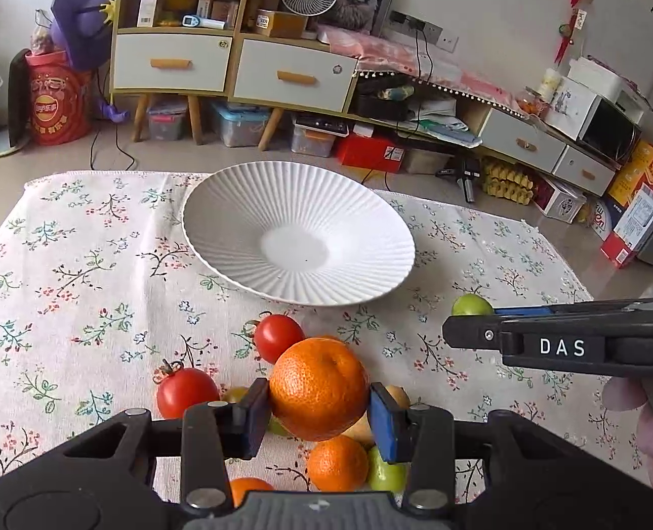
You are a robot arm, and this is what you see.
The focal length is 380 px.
Is the round orange mandarin at [318, 388] less than 20 cm away from where the picture was taken?
=> yes
Tell me the distance between the camera and the spot at [532, 134]. Give it in cm. Just the number.
=> 129.5
Give the depth of the spot at [260, 344] relative to the camera. Give it in cm. Just the number.
=> 24.4
How far back from the lens is the spot at [251, 96]? Give it in cm. Just the number.
=> 106.8
The spot at [200, 312] from the round orange mandarin at [318, 388], distance? Give it in cm. Just the number.
=> 17.6
is the camera less than 81 cm away from the spot at [472, 172]
=> no
From where this photo was taken, how far away is the spot at [466, 105]? Give it in cm. Just the number.
=> 128.4
What is the distance between the camera and the spot at [135, 323]? Give it in cm. Just the number.
=> 25.0
